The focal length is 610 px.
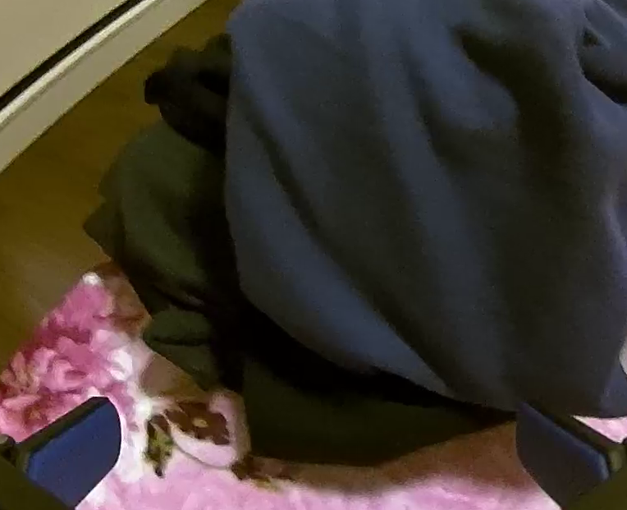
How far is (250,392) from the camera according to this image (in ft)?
1.319

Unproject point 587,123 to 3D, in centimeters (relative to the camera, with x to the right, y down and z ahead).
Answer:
(14.0, -6.8, 28.6)

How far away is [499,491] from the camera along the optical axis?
43.0 centimetres

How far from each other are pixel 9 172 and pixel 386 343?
4.391 feet

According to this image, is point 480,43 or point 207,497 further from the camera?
point 207,497

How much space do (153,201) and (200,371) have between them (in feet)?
0.406

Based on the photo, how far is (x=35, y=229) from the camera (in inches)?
50.80

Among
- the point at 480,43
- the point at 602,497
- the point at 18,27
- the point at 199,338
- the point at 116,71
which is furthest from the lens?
the point at 116,71

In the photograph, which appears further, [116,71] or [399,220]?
[116,71]

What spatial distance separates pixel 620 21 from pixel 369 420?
296 millimetres

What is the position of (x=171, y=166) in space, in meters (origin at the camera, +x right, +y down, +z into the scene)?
(-0.097, -0.061, 0.405)

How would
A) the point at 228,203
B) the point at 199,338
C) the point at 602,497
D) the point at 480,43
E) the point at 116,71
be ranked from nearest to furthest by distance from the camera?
the point at 602,497
the point at 480,43
the point at 228,203
the point at 199,338
the point at 116,71

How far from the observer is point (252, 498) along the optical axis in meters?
0.426

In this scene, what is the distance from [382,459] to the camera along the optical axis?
0.407 m

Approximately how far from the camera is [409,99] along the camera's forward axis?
0.318 m

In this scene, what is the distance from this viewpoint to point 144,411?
45.0 centimetres

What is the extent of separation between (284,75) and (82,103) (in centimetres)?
138.7

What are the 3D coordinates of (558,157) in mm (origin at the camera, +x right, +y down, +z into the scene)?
(128, -51, 298)

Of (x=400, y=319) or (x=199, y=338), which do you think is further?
(x=199, y=338)

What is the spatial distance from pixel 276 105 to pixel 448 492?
30.7cm

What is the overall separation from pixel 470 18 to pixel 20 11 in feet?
4.559

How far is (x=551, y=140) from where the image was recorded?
297 millimetres

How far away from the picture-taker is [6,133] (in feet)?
4.549
